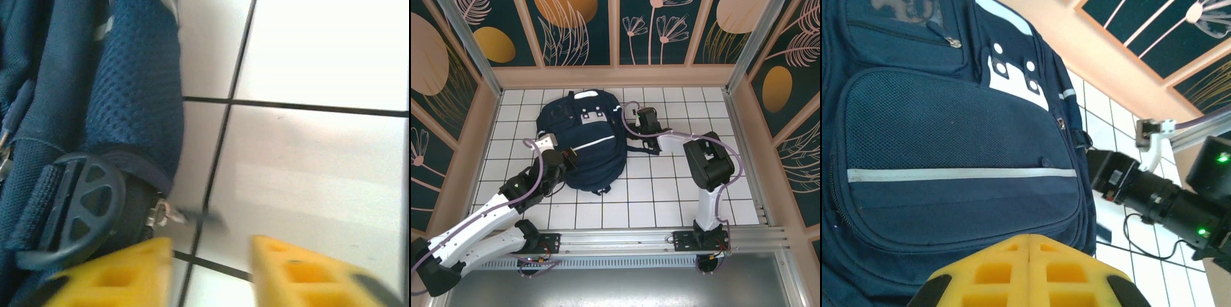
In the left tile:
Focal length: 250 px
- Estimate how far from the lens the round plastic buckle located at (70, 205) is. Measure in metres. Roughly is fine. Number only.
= 0.07
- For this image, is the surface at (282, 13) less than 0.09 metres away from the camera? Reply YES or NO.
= NO
